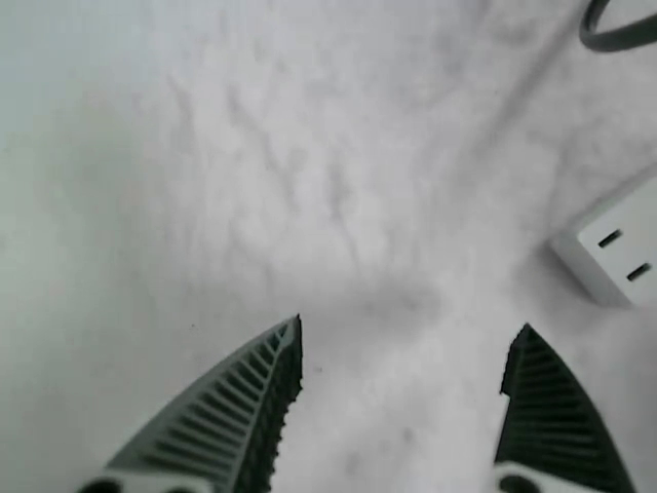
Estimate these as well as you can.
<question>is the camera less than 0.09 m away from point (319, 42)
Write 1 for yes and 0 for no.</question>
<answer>0</answer>
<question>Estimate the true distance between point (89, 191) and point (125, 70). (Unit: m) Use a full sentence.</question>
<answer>The segment joining point (89, 191) and point (125, 70) has a length of 0.04 m.</answer>
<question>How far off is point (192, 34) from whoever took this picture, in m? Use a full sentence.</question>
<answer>The depth of point (192, 34) is 0.16 m.</answer>
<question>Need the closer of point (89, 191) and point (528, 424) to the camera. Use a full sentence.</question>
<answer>When point (89, 191) and point (528, 424) are compared by distance to the camera, the closer is point (528, 424).</answer>
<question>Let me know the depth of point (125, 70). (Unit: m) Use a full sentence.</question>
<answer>Seen from the camera, point (125, 70) lies at a depth of 0.17 m.</answer>
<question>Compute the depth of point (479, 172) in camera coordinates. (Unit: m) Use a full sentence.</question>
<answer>Looking through the camera, point (479, 172) is about 0.14 m away.</answer>
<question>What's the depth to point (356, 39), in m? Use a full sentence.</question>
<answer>The distance from the camera to point (356, 39) is 0.15 m.</answer>
